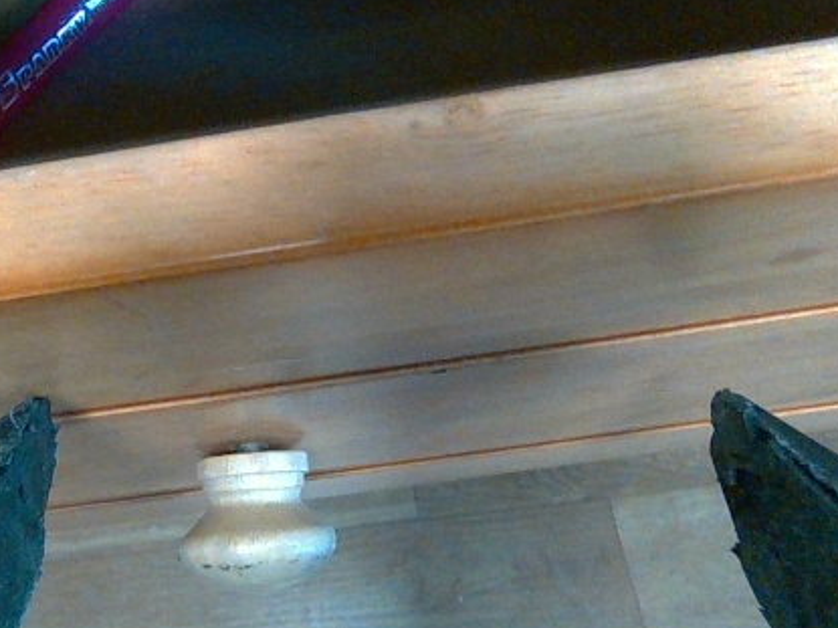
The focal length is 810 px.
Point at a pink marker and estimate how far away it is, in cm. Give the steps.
Location: (29, 63)
Opposite edges: (5, 45), (43, 84)
Apparent size = √((43 − 5)² + (84 − 45)²) = 54 px
Actual size ≈ 1.4 cm
Distance from the camera = focal length × actual size / apparent size = 810 × 1.4 / 54 = 21.0 cm
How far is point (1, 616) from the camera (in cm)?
8.6
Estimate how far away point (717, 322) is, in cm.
9.6
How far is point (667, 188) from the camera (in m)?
0.073
